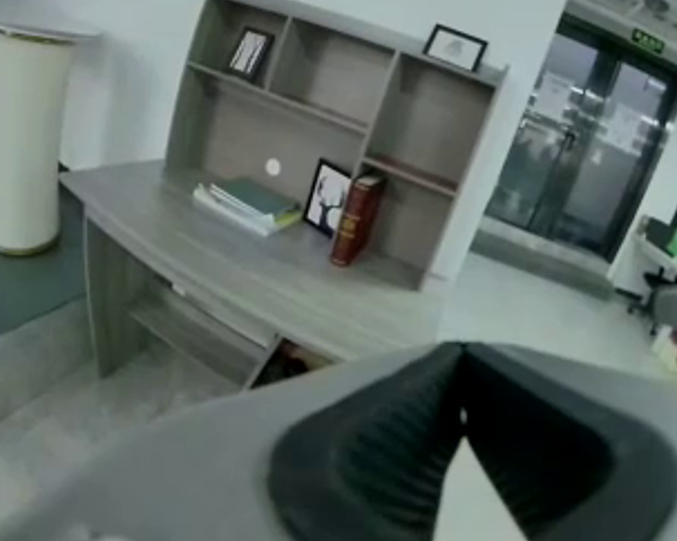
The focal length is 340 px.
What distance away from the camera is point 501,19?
64.1cm

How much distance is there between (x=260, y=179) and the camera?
1104mm

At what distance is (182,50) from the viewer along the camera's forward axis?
3.428ft

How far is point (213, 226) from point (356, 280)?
388 mm

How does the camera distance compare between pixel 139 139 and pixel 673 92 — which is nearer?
pixel 139 139

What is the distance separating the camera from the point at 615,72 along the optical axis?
7.858ft

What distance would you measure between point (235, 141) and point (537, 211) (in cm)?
343.1

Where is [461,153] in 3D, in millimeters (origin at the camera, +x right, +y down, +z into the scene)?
(325, -314, 830)

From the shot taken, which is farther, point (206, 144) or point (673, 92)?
point (673, 92)

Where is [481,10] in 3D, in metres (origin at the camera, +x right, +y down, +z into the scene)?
(0.340, -0.678, 0.651)

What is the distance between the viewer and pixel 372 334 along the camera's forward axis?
2.332 feet

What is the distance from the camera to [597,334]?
95.82 inches

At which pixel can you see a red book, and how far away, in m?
(356, 220), 0.839 m

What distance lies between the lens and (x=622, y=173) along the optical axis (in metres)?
2.820

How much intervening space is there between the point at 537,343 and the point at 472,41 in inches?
87.45

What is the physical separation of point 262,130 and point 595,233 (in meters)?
3.909

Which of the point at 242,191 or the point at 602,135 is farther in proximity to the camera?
the point at 602,135

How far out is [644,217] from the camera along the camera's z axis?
284.2 cm
